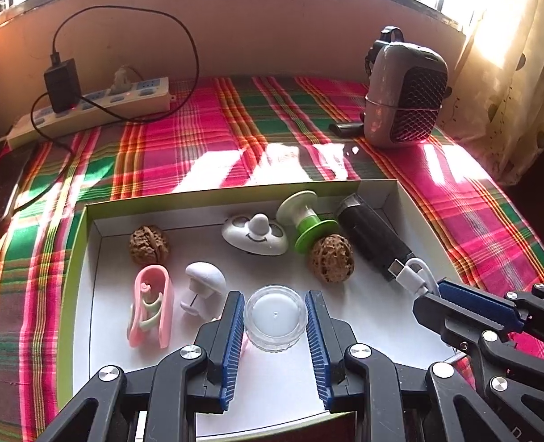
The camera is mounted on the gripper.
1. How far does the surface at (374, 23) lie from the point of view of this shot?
40.1 centimeters
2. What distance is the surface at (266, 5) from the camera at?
34.4 centimeters
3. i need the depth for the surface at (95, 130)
28.8 centimeters
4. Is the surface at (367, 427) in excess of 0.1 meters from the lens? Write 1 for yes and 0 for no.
0
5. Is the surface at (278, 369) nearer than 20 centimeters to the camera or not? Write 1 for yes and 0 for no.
1
